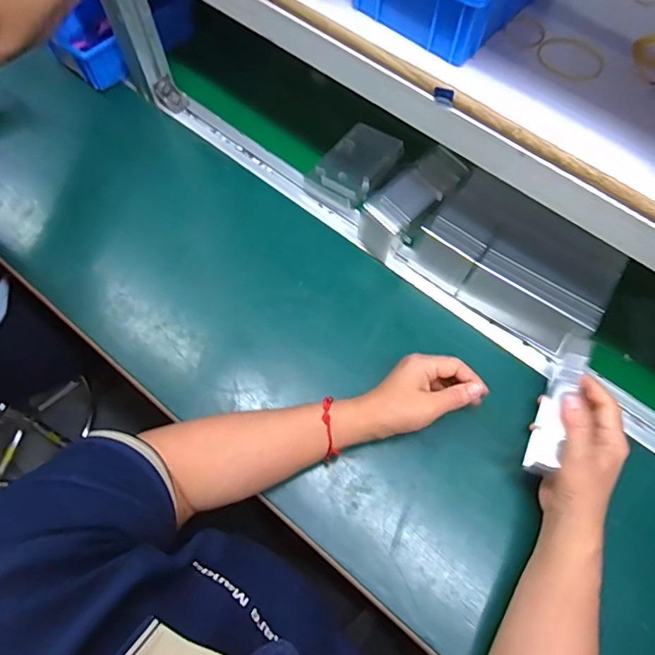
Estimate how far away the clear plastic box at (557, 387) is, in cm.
43.9
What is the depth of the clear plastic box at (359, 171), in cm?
64.8
